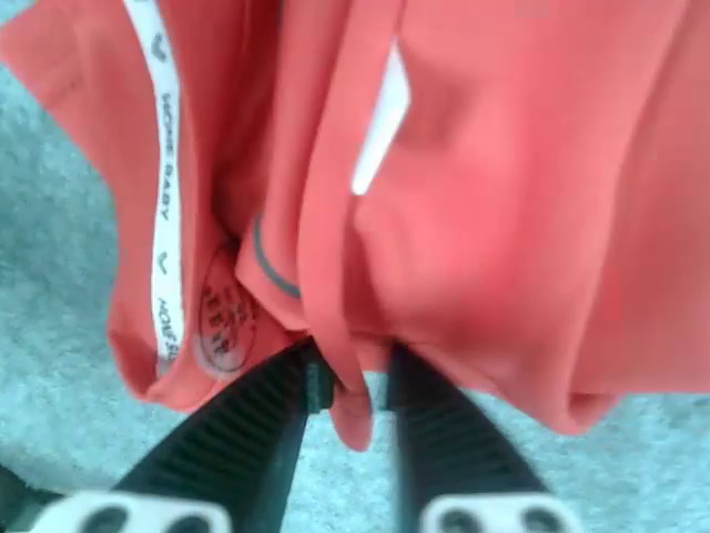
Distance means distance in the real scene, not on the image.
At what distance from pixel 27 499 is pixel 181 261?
0.618 feet

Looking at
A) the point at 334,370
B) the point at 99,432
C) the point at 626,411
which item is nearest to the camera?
the point at 334,370

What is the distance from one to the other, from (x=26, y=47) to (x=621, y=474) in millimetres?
221

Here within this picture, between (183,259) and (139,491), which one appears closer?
(139,491)

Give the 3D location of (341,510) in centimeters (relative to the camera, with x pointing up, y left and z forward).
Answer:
(-10.4, 1.0, 21.6)

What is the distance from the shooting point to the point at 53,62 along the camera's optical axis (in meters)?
0.12

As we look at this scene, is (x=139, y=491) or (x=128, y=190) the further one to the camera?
(x=128, y=190)

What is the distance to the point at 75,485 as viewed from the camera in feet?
0.74

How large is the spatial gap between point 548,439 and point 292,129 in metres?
0.14

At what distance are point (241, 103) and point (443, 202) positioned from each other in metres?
0.05

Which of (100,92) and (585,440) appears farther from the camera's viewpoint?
(585,440)

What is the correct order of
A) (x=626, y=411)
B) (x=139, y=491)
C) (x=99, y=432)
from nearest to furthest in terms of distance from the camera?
(x=139, y=491) < (x=626, y=411) < (x=99, y=432)

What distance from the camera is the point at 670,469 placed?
6.98 inches

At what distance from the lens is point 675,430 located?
16.6cm

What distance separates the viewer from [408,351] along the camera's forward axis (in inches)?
5.05

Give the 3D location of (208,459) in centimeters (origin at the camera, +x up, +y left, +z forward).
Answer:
(-3.4, 2.7, 8.8)

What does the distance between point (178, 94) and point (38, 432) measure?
174mm

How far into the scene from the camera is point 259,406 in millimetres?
103

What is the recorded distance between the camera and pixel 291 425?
10.4 centimetres

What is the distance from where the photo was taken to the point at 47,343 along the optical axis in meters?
0.17

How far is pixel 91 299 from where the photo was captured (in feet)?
0.52

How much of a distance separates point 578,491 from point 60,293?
0.20m

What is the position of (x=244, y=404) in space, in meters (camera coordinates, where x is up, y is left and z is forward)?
(-0.028, 0.025, 0.103)
